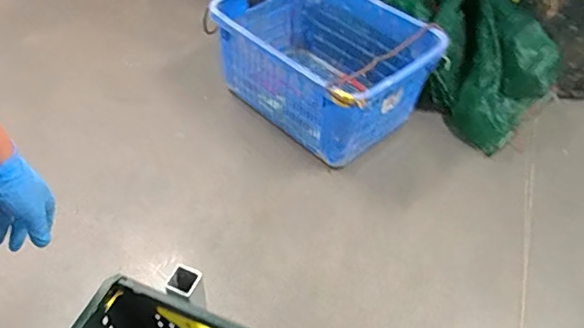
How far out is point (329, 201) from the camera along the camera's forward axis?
1348 mm

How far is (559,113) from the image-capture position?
1.86 metres

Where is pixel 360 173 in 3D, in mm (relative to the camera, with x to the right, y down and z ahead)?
(199, 32, 1453)

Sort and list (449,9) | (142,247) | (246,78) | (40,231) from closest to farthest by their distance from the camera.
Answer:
1. (40,231)
2. (142,247)
3. (246,78)
4. (449,9)

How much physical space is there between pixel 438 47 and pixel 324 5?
1.483 feet

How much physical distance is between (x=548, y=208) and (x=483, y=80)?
1.404 ft

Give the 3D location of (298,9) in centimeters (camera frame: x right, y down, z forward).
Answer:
(1.7, -53.6, 173.8)

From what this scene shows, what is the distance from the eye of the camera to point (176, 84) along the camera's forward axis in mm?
1733

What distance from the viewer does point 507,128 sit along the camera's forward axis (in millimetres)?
1495

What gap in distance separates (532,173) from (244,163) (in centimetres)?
83.7

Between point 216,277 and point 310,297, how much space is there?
0.24 metres

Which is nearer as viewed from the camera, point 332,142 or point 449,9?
point 332,142

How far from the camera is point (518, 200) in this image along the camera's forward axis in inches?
55.81

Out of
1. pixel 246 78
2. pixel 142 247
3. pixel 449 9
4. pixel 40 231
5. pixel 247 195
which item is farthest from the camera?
pixel 449 9

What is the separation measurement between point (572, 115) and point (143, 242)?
1569 mm

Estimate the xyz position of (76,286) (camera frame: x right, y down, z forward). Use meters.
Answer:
(-0.527, 0.300, 1.144)

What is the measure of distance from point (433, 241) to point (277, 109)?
0.58m

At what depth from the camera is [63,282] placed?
1.15 meters

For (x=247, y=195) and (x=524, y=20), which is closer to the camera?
(x=247, y=195)

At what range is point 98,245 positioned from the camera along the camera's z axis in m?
1.22

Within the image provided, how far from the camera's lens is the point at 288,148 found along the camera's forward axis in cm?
150.3

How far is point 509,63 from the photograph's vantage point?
1.56 m

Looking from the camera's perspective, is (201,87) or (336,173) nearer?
(336,173)
